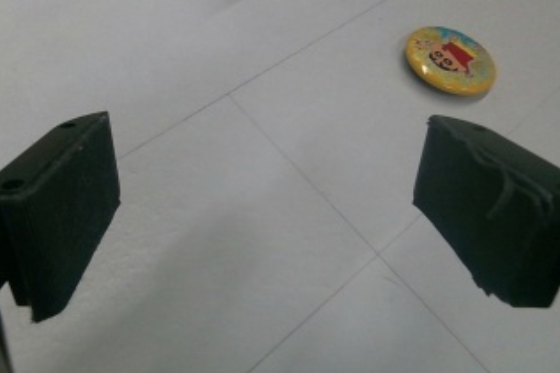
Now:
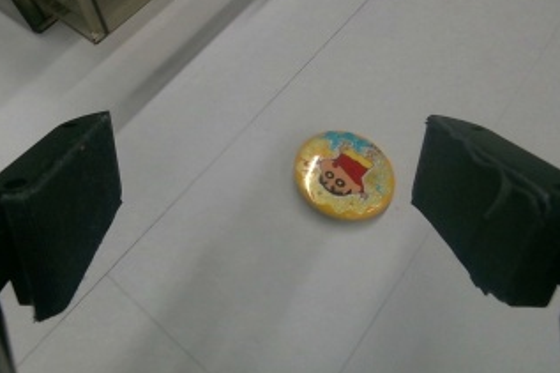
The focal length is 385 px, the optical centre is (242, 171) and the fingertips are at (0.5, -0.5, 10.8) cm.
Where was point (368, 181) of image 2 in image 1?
[472, 66]
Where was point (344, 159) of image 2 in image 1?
[453, 46]
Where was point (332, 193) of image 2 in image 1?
[441, 67]
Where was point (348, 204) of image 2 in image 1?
[453, 78]
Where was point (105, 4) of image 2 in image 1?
out of view
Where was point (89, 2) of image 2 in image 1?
out of view
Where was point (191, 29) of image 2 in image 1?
out of view
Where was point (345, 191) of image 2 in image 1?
[452, 69]
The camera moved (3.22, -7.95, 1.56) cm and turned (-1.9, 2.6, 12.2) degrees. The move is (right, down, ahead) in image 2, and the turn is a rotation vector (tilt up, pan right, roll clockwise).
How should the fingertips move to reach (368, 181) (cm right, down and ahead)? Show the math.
Same point in image 1: (472, 66)
Lens distortion: small
Without the rotation = (472, 66) rotated by (1.9, -2.6, -12.2) degrees = (423, 11)
Shift in y = 11 - 181 = -170 px
Pixels from centre = 11 - 171 = -160 px
Depth = (focal length * move down - pixels from centre * move ahead) / shift = (385 * (-7.95) - (-160) * 1.56) / (-170) = (-3060.75 - (-249.6)) / (-170) = -2811.15 / (-170) = 16.5 cm
Right of the camera = (x - centre x) * depth / focal length = (368 - 242) * 16.5 / 385 = 5.4 cm
Down from the camera = (y - centre y) * depth / focal length = (181 - 171) * 16.5 / 385 = 0.4 cm
Offset = (right, down, depth) - fingertips = (5.4, 0.4, 16.5) - (0.5, -0.5, 10.8) = (4.9, 0.9, 5.7) cm
Is that point where the fingertips would close? no
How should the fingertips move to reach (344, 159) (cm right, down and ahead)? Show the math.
Same point in image 1: (453, 46)
Lens distortion: small
Without the rotation = (453, 46) rotated by (1.9, -2.6, -12.2) degrees = (402, -5)
Shift in y = -5 - 159 = -164 px
Pixels from centre = -5 - 171 = -176 px
Depth = (focal length * move down - pixels from centre * move ahead) / shift = (385 * (-7.95) - (-176) * 1.56) / (-164) = (-3060.75 - (-274.56)) / (-164) = -2786.19 / (-164) = 17.0 cm
Right of the camera = (x - centre x) * depth / focal length = (344 - 242) * 17.0 / 385 = 4.5 cm
Down from the camera = (y - centre y) * depth / focal length = (159 - 171) * 17.0 / 385 = -0.5 cm
Offset = (right, down, depth) - fingertips = (4.5, -0.5, 17.0) - (0.5, -0.5, 10.8) = (4.0, 0.0, 6.2) cm
Is that point where the fingertips would close? no
